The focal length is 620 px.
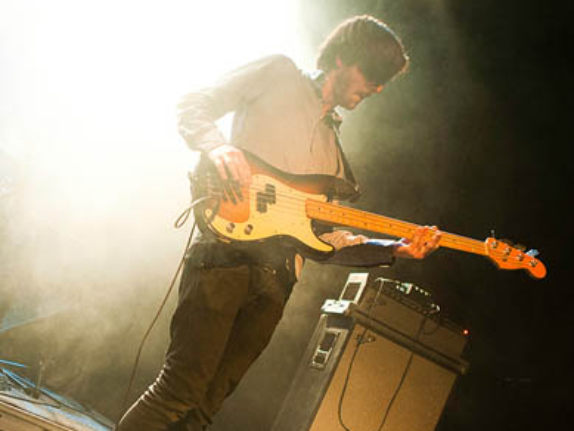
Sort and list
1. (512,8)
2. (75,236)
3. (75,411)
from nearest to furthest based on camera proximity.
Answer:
(75,411)
(75,236)
(512,8)

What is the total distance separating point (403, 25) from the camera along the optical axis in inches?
216

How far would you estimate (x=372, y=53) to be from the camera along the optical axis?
230cm

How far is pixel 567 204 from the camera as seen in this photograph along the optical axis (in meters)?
5.66

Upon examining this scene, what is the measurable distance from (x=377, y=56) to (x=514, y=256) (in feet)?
5.02

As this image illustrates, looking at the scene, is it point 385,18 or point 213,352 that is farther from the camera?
point 385,18

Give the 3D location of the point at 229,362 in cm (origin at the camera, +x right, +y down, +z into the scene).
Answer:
(-19, 49, 202)

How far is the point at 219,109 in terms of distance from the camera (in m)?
2.09

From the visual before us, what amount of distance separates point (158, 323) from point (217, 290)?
269 cm

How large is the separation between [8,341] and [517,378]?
13.6ft

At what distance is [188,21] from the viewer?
494cm

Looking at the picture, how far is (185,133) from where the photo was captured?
2.02 m

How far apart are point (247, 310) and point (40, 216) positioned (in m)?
2.52

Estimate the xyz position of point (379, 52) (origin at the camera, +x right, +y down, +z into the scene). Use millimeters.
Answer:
(307, -565, 2310)

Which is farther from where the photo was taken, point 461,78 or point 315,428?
point 461,78

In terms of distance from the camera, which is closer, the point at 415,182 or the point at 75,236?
the point at 75,236

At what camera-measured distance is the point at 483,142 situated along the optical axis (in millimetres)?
5579

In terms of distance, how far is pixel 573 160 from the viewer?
18.6 feet

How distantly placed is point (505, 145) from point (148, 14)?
3.13 metres

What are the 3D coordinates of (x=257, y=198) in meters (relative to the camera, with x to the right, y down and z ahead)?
(-0.10, -0.05, 2.06)

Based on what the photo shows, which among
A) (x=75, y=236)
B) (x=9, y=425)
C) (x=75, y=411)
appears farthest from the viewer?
(x=75, y=236)

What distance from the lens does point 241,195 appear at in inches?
75.2

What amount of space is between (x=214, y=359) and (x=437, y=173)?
3.93 m
